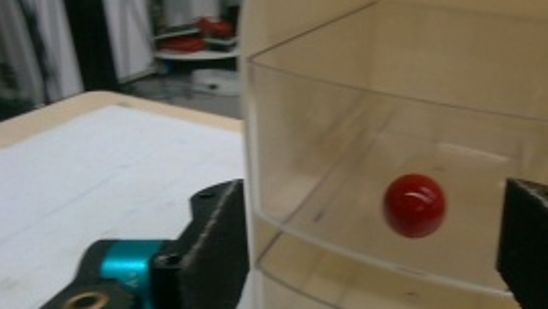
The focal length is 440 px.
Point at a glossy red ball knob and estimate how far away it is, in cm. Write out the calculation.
Pixel: (413, 200)
Opposite edges: (415, 173), (415, 236)
Span in the image = 236 − 173 = 63 px
Physical span ≈ 1.7 cm
Distance from the camera = focal length × physical span ÷ span in the image = 440 × 1.7 ÷ 63 = 11.9 cm
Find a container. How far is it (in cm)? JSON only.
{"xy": [447, 88], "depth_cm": 26.3}
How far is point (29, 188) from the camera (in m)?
0.368
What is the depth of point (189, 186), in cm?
38.2
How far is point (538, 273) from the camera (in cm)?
9.2
